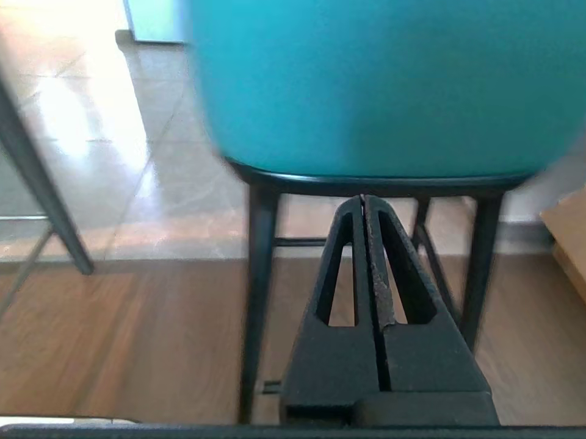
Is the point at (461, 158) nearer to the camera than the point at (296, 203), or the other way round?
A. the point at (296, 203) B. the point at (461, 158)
B. the point at (461, 158)

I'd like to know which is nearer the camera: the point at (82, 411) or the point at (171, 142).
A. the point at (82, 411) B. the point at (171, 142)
A. the point at (82, 411)

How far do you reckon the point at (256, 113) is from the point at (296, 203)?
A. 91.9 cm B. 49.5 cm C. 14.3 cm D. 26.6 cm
A. 91.9 cm

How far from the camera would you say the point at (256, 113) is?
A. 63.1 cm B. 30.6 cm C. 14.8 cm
B. 30.6 cm

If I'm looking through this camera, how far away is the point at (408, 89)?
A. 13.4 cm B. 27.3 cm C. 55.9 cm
B. 27.3 cm

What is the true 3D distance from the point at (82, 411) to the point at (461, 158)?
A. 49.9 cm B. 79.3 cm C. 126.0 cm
B. 79.3 cm

